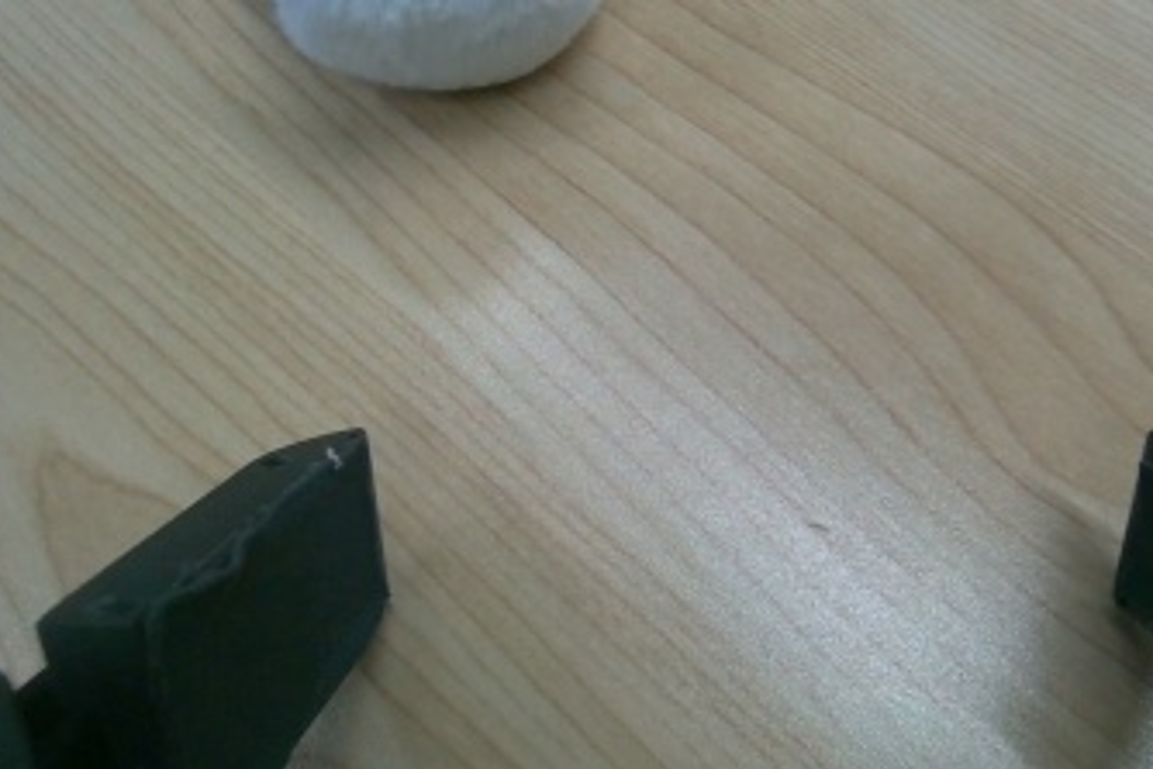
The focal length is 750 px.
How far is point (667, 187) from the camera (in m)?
0.129
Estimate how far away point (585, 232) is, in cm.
12.5
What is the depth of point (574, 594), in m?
0.099
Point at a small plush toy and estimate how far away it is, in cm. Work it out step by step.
Location: (412, 43)
Edge pixels: (295, 44), (567, 44)
Size in pixels = 567 − 295 = 272 px
Actual size ≈ 4.3 cm
Depth = focal length × actual size / size in pixels = 750 × 4.3 / 272 = 11.9 cm
